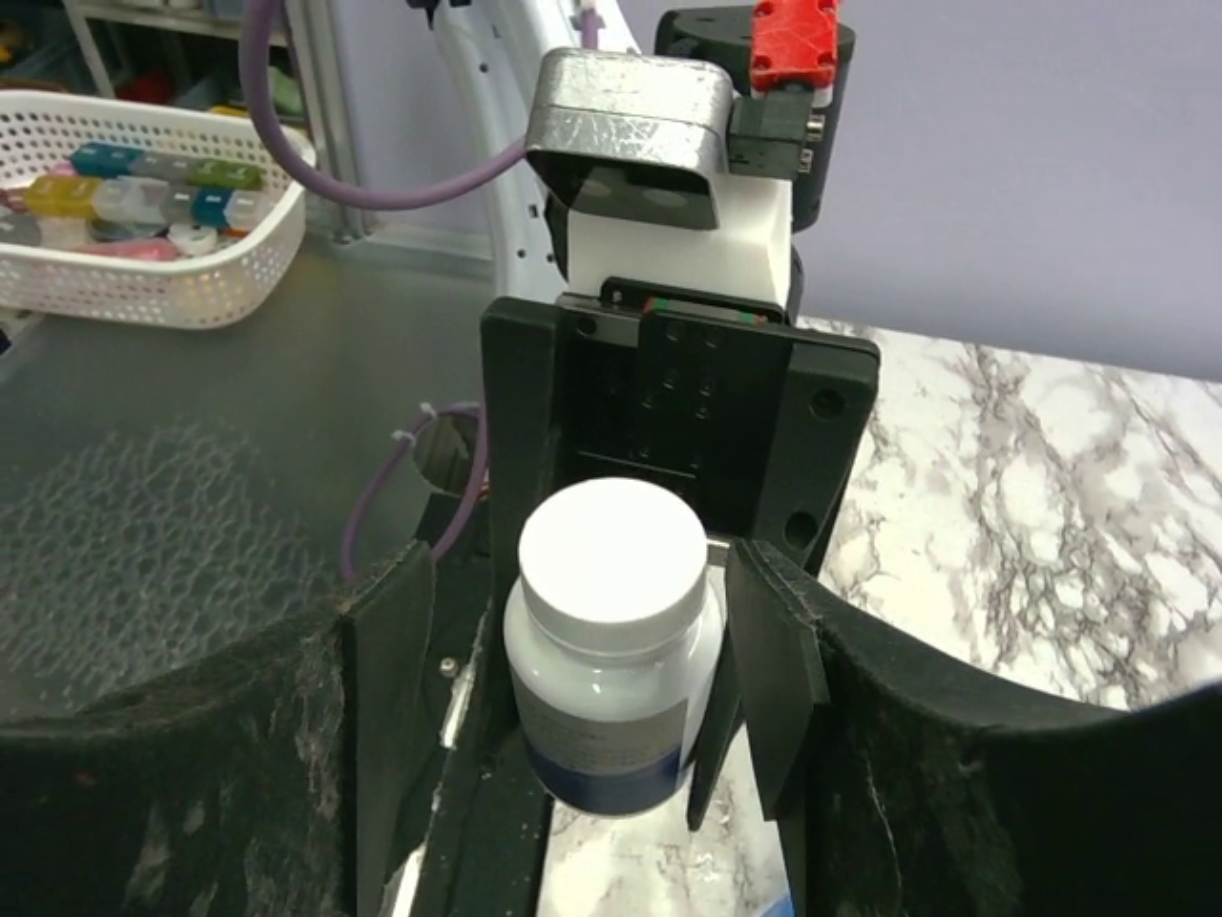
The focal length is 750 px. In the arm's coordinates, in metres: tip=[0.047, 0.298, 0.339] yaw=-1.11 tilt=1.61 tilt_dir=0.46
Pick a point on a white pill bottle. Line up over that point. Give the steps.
White pill bottle: pixel (613, 612)
Going straight down, the gripper lands at: (579, 560)
Offset right in the picture ≈ 0.006 m
Offset up in the picture ≈ -0.012 m
Picture right, in the arm's axes = (cos(yaw), sin(yaw)) = (cos(-1.11), sin(-1.11)) = (0.445, -0.896)
Picture up, in the arm's axes = (-sin(yaw), cos(yaw)) = (0.896, 0.445)
Move = offset right × picture right + offset up × picture up = 0.006 × (0.445, -0.896) + (-0.012) × (0.896, 0.445) = (-0.008, -0.011) m
Target = tip + move = (0.047, 0.298) + (-0.008, -0.011) = (0.039, 0.287) m
Distance to move = √((-0.008)² + (-0.011)²) = 0.014 m
Lined up already (within 0.02 m)? 0.014 < 0.02, so yes
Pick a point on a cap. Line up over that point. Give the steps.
Cap: pixel (613, 553)
Going straight down, the gripper lands at: (579, 560)
Offset right in the picture ≈ 0.007 m
Offset up in the picture ≈ 0.002 m
Picture right, in the arm's axes = (cos(yaw), sin(yaw)) = (cos(-1.11), sin(-1.11)) = (0.445, -0.896)
Picture up, in the arm's axes = (-sin(yaw), cos(yaw)) = (0.896, 0.445)
Move = offset right × picture right + offset up × picture up = 0.007 × (0.445, -0.896) + 0.002 × (0.896, 0.445) = (0.005, -0.005) m
Target = tip + move = (0.047, 0.298) + (0.005, -0.005) = (0.052, 0.293) m
Distance to move = √(0.005² + (-0.005)²) = 0.007 m
Lined up already (within 0.02 m)? 0.007 < 0.02, so yes
